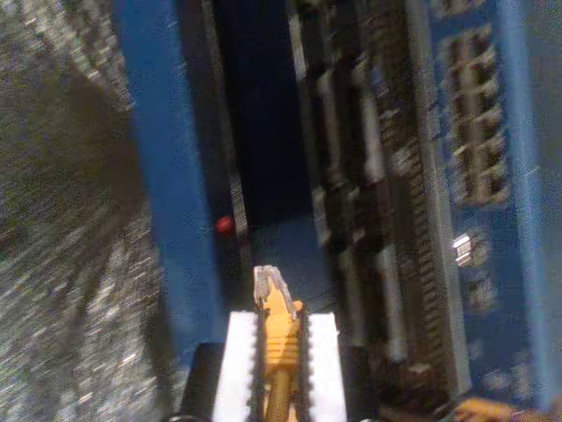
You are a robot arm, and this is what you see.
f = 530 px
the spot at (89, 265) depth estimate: 354 millimetres.
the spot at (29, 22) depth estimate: 326 millimetres.
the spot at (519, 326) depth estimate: 303 millimetres.
